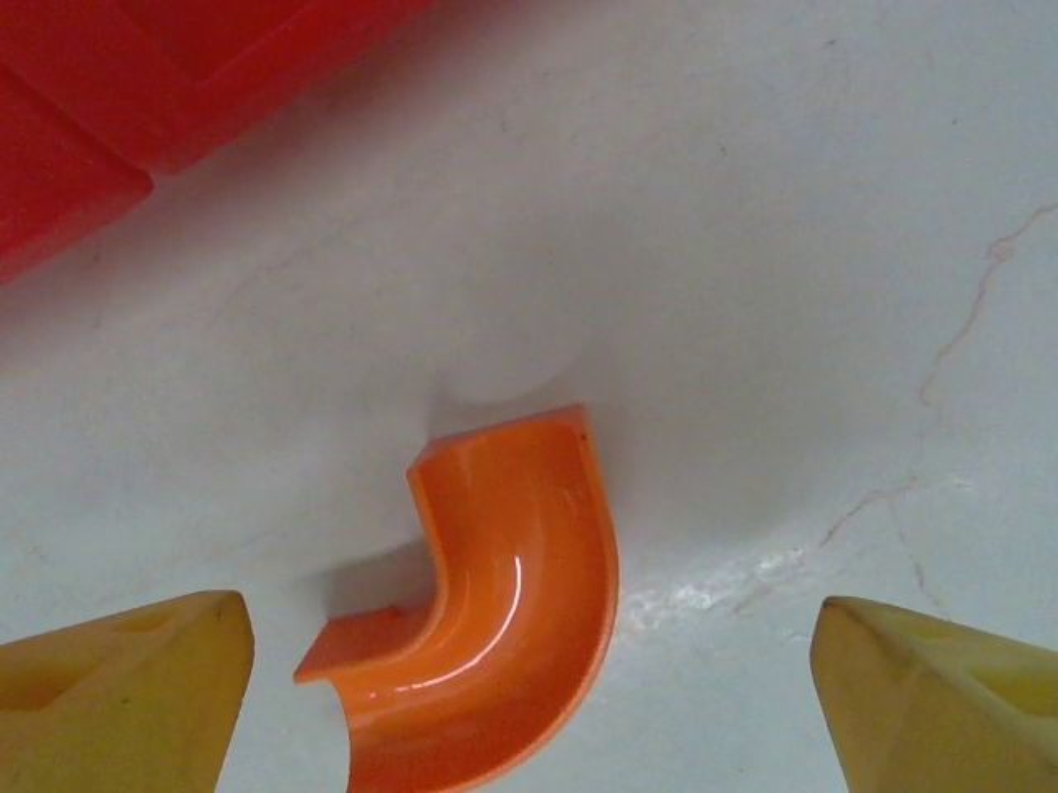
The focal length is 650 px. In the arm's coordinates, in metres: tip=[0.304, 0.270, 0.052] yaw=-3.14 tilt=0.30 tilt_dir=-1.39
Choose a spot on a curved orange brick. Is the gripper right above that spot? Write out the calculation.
Curved orange brick: pixel (495, 612)
Where the gripper would land: (541, 562)
Gap right in the image ≈ -0.009 m
Gap up in the image ≈ -0.011 m
Image right, in the arm's axes = (cos(yaw), sin(yaw)) = (cos(-3.14), sin(-3.14)) = (-1.000, -0.002)
Image up, in the arm's axes = (-sin(yaw), cos(yaw)) = (0.002, -1.000)
Move = gap right * image right + gap up * image up = -0.009 * (-1.000, -0.002) + (-0.011) * (0.002, -1.000) = (0.009, 0.011) m
Target = tip + move = (0.304, 0.270) + (0.009, 0.011) = (0.313, 0.281) m
Length of the move = sqrt(0.009^2 + 0.011^2) = 0.014 m
Lined up (within 0.02 m)? 0.014 < 0.02, so yes
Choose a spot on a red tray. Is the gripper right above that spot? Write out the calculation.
Red tray: pixel (98, 101)
Where the gripper would land: (541, 562)
Gap right in the image ≈ -0.055 m
Gap up in the image ≈ 0.071 m
Image right, in the arm's axes = (cos(yaw), sin(yaw)) = (cos(-3.14), sin(-3.14)) = (-1.000, -0.002)
Image up, in the arm's axes = (-sin(yaw), cos(yaw)) = (0.002, -1.000)
Move = gap right * image right + gap up * image up = -0.055 * (-1.000, -0.002) + 0.071 * (0.002, -1.000) = (0.055, -0.071) m
Target = tip + move = (0.304, 0.270) + (0.055, -0.071) = (0.359, 0.199) m
Length of the move = sqrt(0.055^2 + (-0.071)^2) = 0.090 m
Lined up (within 0.02 m)? 0.090 >= 0.02, so no
